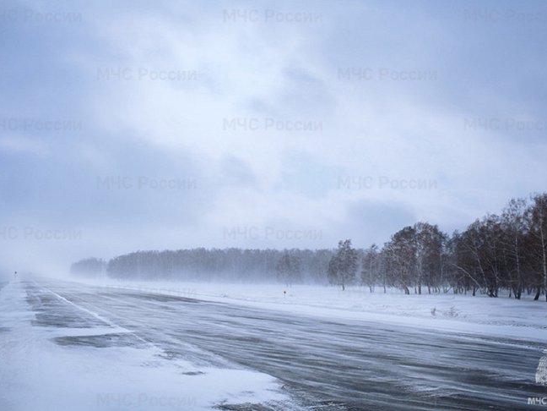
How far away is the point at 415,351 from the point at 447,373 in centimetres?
363

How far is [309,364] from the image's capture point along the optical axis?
36.5 ft

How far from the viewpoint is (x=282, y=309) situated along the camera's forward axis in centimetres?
3387

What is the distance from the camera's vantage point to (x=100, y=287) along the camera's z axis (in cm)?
7541

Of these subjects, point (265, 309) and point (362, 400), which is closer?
point (362, 400)

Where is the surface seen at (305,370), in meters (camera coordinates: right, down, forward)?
(0.77, 3.92, 10.35)

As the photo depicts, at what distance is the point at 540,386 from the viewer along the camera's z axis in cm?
943

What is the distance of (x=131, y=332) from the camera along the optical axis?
16.9 metres

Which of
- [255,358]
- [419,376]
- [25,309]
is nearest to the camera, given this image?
[419,376]

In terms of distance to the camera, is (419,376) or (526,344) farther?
(526,344)

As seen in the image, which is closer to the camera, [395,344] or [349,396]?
[349,396]

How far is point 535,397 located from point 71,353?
1127 centimetres

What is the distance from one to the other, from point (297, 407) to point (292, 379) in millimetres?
2209

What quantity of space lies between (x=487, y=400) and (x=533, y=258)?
52291 millimetres

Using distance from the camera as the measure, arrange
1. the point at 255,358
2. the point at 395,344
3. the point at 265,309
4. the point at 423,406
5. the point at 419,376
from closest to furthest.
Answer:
the point at 423,406 → the point at 419,376 → the point at 255,358 → the point at 395,344 → the point at 265,309

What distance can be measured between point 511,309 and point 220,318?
86.0ft

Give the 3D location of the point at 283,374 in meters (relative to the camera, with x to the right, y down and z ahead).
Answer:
(0.22, 3.82, 9.90)

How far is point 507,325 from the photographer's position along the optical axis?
25578mm

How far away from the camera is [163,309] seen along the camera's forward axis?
96.3 ft

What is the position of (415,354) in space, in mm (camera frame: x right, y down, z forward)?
(4344, 4550, 13269)

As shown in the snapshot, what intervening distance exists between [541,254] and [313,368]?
1901 inches

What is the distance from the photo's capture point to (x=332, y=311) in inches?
1307

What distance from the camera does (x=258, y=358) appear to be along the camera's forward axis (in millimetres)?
12045
